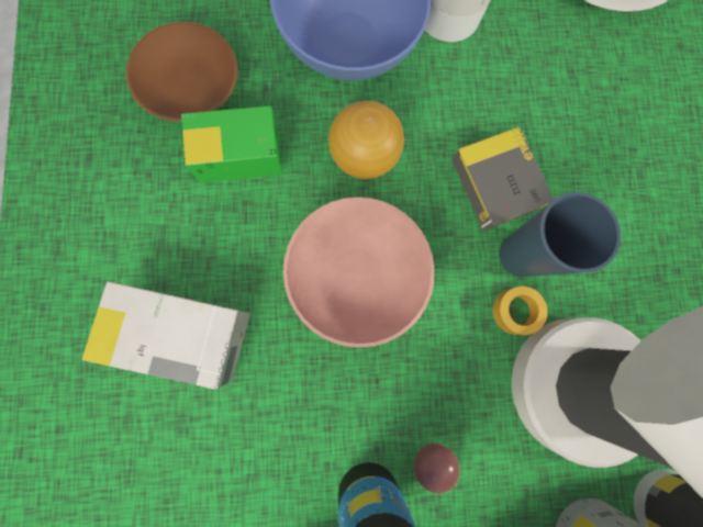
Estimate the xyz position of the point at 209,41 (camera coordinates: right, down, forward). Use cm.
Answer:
(-15.5, -24.3, 45.5)

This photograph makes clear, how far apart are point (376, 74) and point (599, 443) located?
1.378ft

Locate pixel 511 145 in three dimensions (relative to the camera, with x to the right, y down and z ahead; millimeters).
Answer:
(170, -125, 443)

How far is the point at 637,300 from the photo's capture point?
453 millimetres

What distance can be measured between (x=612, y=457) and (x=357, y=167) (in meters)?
0.366

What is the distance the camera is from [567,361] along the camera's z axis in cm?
40.0

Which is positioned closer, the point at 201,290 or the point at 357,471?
the point at 357,471

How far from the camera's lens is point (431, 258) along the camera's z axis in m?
0.397

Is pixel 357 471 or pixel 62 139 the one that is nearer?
pixel 357 471

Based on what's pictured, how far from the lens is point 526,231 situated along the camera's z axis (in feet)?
1.233

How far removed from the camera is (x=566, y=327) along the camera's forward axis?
409 millimetres

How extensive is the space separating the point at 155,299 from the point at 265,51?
0.304 meters

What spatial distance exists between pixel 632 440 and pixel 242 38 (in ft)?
1.763

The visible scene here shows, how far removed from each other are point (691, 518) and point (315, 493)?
33.0cm

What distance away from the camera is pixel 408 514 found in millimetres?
316

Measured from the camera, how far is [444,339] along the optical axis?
435mm

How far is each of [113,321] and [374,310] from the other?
239 millimetres

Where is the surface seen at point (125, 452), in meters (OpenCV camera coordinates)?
(-0.218, 0.183, 0.402)

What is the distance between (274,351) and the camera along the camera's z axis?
42.4 cm

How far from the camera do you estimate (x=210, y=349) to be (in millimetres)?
362
